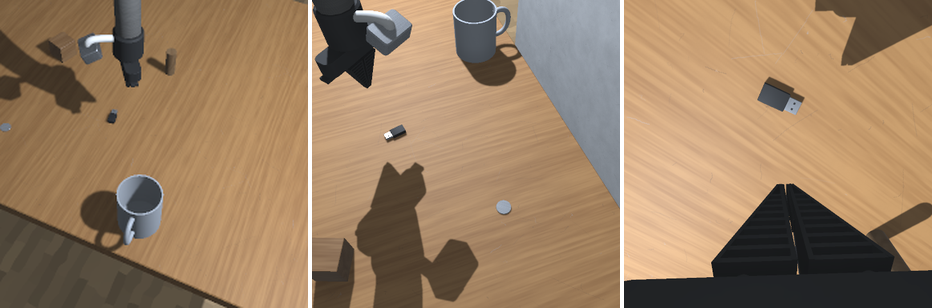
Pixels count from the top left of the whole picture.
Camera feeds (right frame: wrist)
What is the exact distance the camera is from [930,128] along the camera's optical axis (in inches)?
8.80

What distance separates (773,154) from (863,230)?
5.57 inches

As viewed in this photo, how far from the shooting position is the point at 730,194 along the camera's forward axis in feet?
0.78

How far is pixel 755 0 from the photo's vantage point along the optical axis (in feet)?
0.57

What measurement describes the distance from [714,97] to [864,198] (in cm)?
18.6

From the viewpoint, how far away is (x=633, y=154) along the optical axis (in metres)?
0.21

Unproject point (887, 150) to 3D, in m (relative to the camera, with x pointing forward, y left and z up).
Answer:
(0.230, -0.108, 0.003)

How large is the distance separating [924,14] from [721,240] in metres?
0.29

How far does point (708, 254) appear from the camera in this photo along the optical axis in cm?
26.8

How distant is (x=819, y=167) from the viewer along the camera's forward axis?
232mm

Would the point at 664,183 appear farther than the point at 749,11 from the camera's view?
Yes

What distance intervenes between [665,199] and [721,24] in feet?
0.58

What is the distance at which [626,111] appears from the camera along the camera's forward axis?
19.9 centimetres

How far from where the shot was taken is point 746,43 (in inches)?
7.28

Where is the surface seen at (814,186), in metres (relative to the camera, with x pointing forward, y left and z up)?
(0.241, -0.038, -0.034)

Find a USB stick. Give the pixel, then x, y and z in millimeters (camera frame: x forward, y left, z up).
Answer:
(778, 99), at (197, -1, 47)
